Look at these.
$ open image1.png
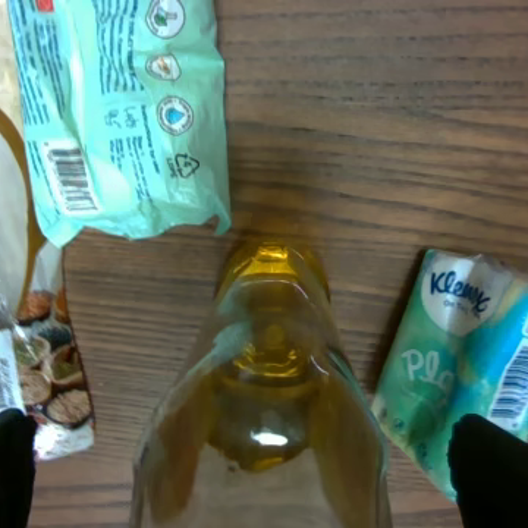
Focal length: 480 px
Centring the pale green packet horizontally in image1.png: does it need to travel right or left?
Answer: Right.
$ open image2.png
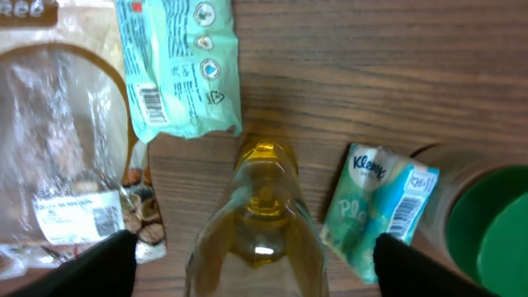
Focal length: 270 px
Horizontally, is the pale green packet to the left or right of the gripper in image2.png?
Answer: Left.
